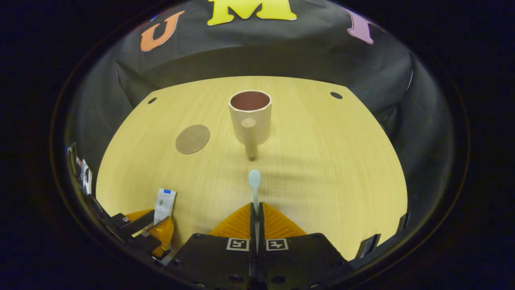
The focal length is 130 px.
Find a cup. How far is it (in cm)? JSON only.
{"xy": [249, 102], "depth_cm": 25.1}
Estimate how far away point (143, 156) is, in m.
0.267
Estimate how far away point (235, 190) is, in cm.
21.8
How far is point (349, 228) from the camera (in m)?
0.161
